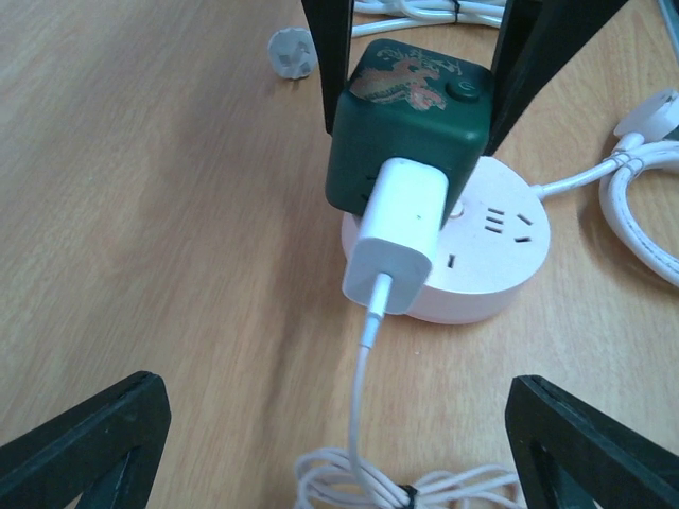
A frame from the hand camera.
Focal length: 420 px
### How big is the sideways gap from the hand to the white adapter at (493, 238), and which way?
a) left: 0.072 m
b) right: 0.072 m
b

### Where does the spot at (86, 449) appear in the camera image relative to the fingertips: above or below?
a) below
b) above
a

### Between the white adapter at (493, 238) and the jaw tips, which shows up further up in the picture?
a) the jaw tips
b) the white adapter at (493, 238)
b

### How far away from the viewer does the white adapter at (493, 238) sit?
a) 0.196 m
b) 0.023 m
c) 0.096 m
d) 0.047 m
a

